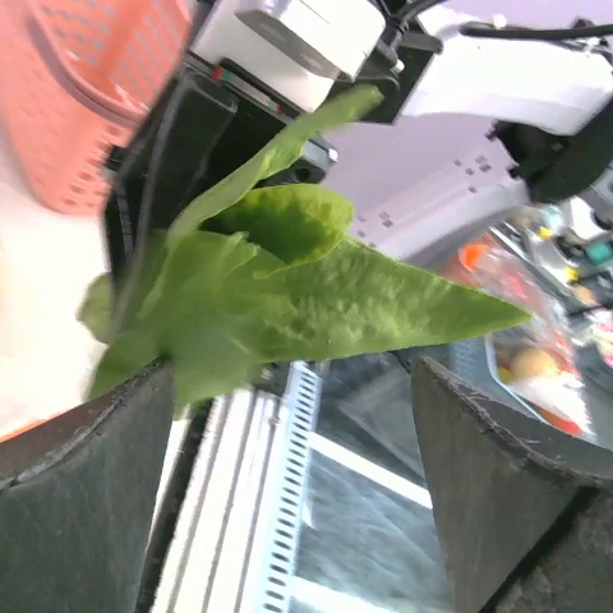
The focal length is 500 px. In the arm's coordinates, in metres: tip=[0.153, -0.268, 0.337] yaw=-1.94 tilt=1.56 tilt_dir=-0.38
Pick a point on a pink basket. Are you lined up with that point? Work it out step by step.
Pink basket: pixel (78, 111)
Where the gripper would land if lowered straight down: (31, 566)
Offset right in the picture ≈ -0.094 m (measured parallel to the ground, though from here the point appears right of the landing spot)
Offset up in the picture ≈ 0.312 m
Picture right, in the arm's axes = (cos(yaw), sin(yaw)) = (cos(-1.94), sin(-1.94)) = (-0.361, -0.933)
Picture up, in the arm's axes = (-sin(yaw), cos(yaw)) = (0.933, -0.361)
Move = offset right · picture right + offset up · picture up = -0.094 · (-0.361, -0.933) + 0.312 · (0.933, -0.361) = (0.325, -0.025) m
Goal = tip + move = (0.153, -0.268) + (0.325, -0.025) = (0.478, -0.293) m
Length of the move = √(0.325² + (-0.025)²) = 0.326 m
Lined up (within 0.02 m)? 0.326 ≥ 0.02, so no
